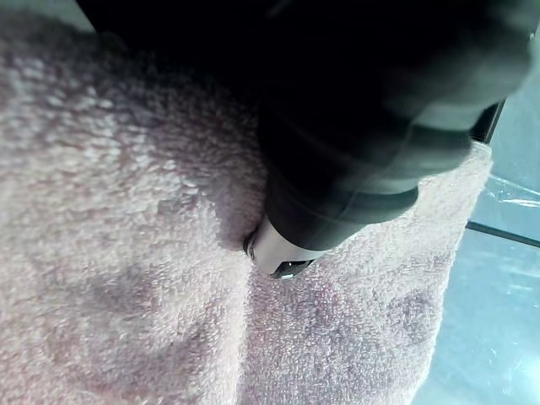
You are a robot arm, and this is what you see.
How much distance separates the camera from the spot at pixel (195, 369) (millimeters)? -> Approximately 108 millimeters.
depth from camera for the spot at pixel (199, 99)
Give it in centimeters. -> Approximately 8.4 centimeters.
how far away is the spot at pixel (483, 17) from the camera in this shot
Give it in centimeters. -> Approximately 3.4 centimeters.
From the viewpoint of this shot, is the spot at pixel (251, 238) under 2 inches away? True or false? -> False.
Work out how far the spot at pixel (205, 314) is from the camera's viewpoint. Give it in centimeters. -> Approximately 10.4 centimeters.
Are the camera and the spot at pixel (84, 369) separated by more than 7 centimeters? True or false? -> True.
